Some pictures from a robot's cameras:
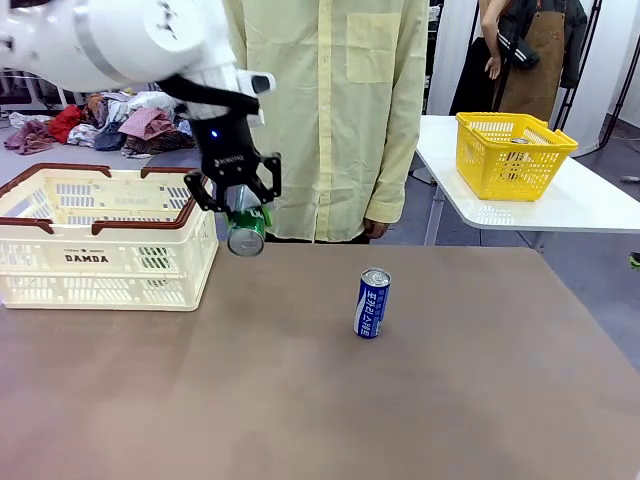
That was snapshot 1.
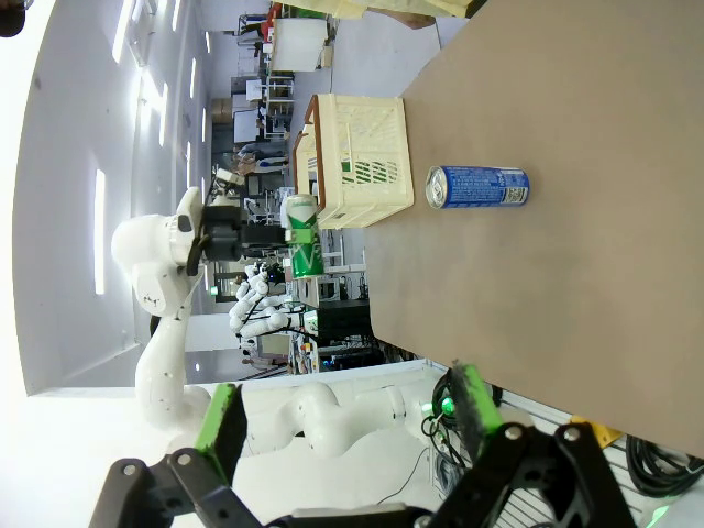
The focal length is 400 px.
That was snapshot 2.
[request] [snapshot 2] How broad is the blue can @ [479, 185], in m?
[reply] 0.05 m
